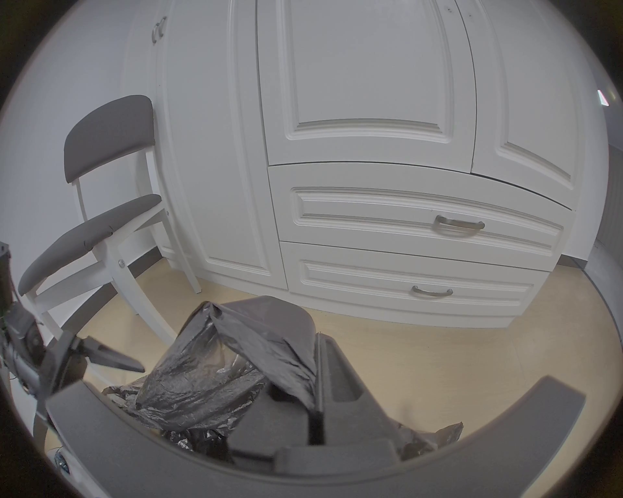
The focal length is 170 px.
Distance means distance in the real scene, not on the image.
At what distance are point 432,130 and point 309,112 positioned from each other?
0.708 ft

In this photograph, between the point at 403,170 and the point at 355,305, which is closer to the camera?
the point at 403,170

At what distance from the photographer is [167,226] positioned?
46.8 centimetres

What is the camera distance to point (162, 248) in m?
0.703

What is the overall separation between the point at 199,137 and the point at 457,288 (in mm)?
760

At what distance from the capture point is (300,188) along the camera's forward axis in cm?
33.6

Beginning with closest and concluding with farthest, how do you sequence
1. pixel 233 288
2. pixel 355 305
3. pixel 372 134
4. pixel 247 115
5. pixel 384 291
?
pixel 372 134, pixel 247 115, pixel 384 291, pixel 355 305, pixel 233 288

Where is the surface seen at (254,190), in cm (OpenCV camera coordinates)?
(-13.3, -13.7, 37.1)

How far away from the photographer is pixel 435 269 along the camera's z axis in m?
0.331

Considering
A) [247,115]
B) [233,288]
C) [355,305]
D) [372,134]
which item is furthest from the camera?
[233,288]

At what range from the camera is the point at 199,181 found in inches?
15.98

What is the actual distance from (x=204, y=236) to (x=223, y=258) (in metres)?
0.101

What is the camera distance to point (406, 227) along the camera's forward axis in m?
0.308

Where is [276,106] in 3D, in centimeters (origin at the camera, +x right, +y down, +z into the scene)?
(-6.7, -27.4, 25.9)

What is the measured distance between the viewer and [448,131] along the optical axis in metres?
0.196

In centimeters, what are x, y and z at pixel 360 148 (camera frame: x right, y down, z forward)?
(8.5, -17.7, 26.3)

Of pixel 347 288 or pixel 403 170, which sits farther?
pixel 347 288

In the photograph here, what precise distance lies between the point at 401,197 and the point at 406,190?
1.7 cm

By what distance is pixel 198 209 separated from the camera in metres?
0.464

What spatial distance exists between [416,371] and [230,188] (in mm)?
674

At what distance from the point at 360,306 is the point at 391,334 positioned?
0.423 feet

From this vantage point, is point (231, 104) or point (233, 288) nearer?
point (231, 104)

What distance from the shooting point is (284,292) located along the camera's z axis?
0.544 meters
